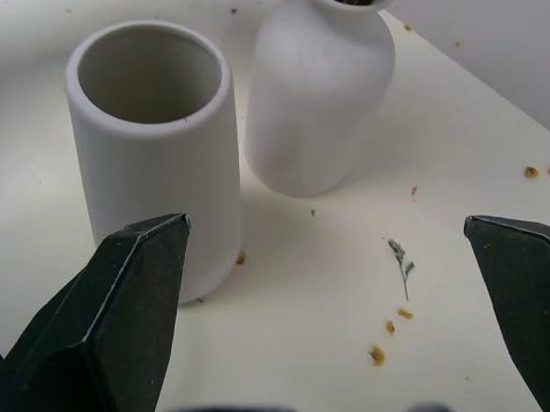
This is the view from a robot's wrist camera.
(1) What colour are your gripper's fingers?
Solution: Black or very dark grey.
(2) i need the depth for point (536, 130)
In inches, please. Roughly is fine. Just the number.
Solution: 15
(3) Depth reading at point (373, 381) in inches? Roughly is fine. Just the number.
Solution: 10
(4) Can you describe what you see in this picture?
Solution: Two pale vessels, one a plain cylinder and the other narrowing to a neck, stand on a light surface scattered with dried plant bits, with dark gripper fingers on either side.
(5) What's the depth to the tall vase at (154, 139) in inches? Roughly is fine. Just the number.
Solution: 6
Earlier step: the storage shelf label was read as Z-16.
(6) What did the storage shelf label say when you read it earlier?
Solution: The storage shelf label said Z-16.
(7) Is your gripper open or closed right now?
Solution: It is open.
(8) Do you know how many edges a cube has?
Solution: A cube has twelve edges.
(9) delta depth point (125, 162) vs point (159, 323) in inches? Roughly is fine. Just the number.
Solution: 3
